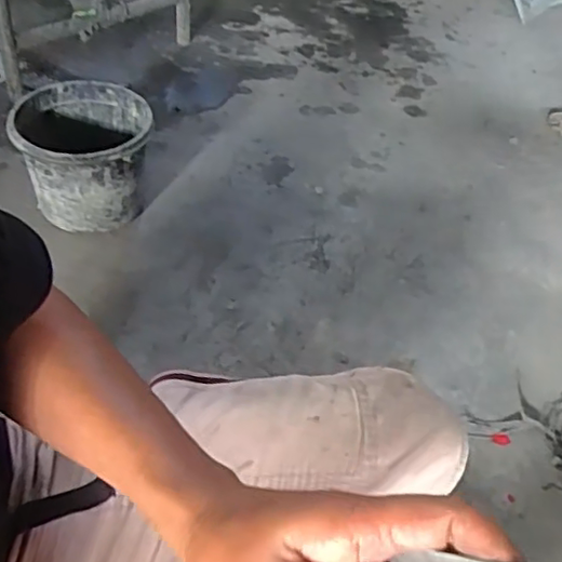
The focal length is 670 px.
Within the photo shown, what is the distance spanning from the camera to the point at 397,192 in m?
1.37

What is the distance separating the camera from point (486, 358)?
109.2cm

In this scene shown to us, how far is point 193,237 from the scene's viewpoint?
3.985 feet

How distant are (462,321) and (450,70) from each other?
892 millimetres

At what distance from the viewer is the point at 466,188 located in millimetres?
1396

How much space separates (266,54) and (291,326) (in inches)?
35.73

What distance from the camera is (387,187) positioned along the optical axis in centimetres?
138.4

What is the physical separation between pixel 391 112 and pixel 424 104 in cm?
10.5

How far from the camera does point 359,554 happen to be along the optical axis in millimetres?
280

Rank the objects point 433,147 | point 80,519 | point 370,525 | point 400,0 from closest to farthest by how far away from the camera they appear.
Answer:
point 370,525 < point 80,519 < point 433,147 < point 400,0

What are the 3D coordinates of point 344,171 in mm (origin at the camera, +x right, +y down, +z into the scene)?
(132, -229, 1394)

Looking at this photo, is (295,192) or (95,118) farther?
(295,192)

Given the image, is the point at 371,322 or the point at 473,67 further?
the point at 473,67

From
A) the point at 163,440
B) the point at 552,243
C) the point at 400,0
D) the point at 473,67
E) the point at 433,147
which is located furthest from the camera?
the point at 400,0

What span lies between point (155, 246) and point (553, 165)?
0.91m

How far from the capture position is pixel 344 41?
182.6 centimetres

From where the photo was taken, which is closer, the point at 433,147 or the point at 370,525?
the point at 370,525

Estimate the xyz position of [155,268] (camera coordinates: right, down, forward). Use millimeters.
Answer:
(-211, -21, 1126)

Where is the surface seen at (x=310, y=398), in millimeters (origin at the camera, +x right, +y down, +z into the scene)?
(26, 104, 593)

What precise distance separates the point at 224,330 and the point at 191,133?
0.55 m

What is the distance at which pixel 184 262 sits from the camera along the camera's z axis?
1.14 meters

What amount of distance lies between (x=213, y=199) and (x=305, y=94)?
458mm

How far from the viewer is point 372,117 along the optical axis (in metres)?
1.58
